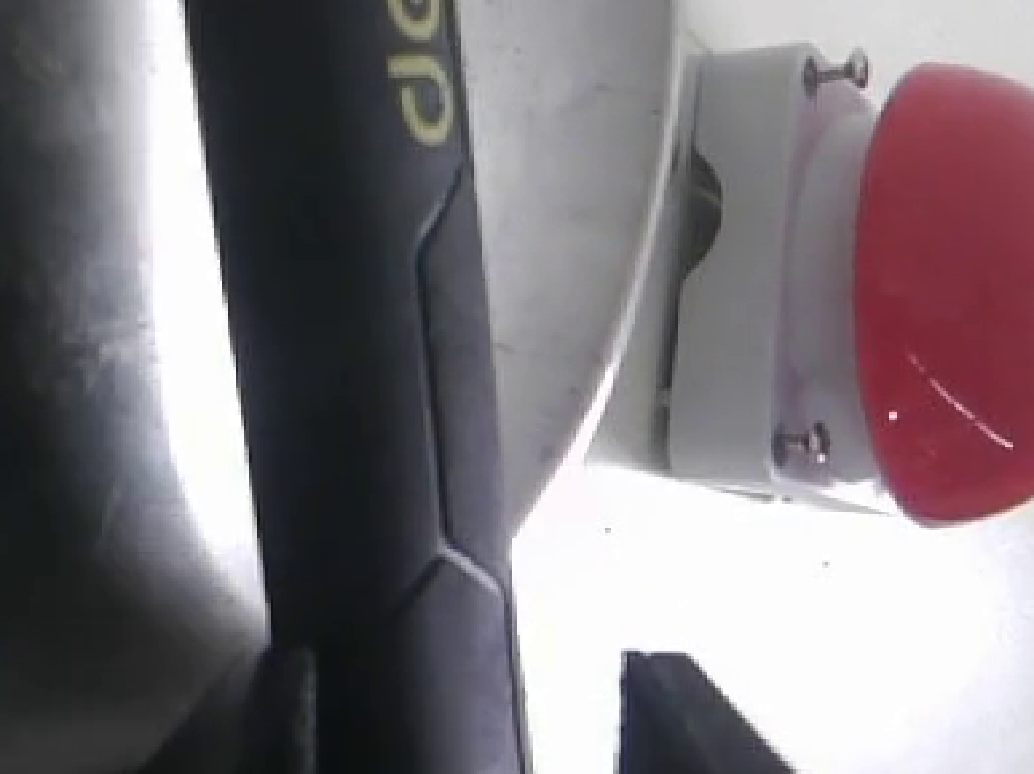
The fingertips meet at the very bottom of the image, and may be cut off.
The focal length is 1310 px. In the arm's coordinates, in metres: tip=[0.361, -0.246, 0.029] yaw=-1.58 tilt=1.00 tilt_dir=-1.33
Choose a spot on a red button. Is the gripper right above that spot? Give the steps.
Red button: pixel (1008, 258)
Going straight down, the gripper lands at: (396, 721)
Error right in the image ~ 0.149 m
Error up in the image ~ 0.039 m
Image right, in the arm's axes = (cos(yaw), sin(yaw)) = (cos(-1.58), sin(-1.58)) = (-0.009, -1.000)
Image up, in the arm's axes = (-sin(yaw), cos(yaw)) = (1.000, -0.009)
Move = error right * image right + error up * image up = 0.149 * (-0.009, -1.000) + 0.039 * (1.000, -0.009) = (0.038, -0.149) m
Target = tip + move = (0.361, -0.246) + (0.038, -0.149) = (0.399, -0.395) m
Distance to move = sqrt(0.038**2 + (-0.149)**2) = 0.154 m
Lined up (within 0.02 m)? 0.154 >= 0.02, so no
